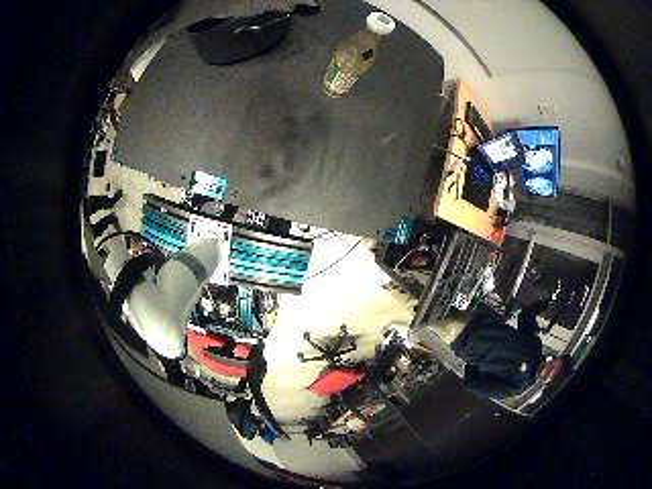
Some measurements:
Prompt: how far away is pixel (294, 335) from the camera in this shot
Use centimetres. Just the number.
Response: 115.0

Prompt: Find the depth of pixel (479, 312). Use centimetres. Just the number.
Response: 74.5

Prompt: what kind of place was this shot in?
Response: a cluttered indoor workspace or lab

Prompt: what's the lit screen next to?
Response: The lit screen is next to the light wooden desk.

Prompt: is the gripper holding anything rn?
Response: no, nothing visible in a gripper

